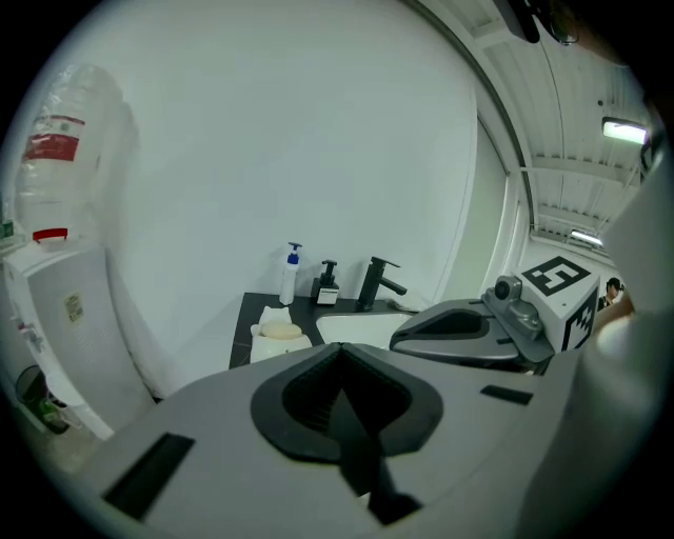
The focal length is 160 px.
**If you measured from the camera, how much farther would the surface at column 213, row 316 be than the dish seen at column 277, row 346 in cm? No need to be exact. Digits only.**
23

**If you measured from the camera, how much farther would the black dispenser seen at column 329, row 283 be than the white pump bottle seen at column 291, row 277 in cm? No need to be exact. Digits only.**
7

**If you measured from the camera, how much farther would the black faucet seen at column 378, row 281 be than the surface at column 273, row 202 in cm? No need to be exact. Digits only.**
12

